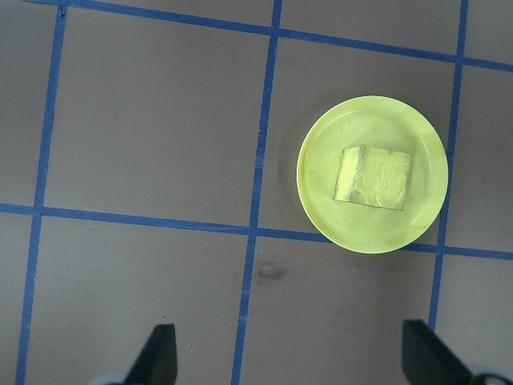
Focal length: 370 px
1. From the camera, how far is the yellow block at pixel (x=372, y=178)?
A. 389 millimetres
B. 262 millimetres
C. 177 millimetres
A
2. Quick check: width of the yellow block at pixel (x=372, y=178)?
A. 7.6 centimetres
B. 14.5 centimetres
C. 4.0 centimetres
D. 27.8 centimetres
A
